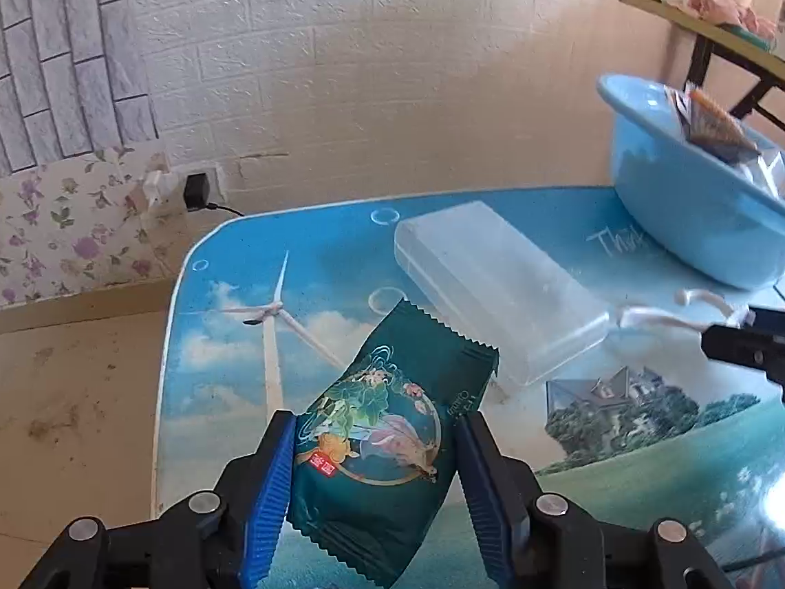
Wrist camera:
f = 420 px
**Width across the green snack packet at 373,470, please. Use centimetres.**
Best guess: 4.3 cm.

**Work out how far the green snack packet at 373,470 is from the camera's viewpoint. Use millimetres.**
Close to 104 mm.

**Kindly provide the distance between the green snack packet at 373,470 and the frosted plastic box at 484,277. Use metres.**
My estimate is 0.119 m.

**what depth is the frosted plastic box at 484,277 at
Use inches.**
About 7.7 in.

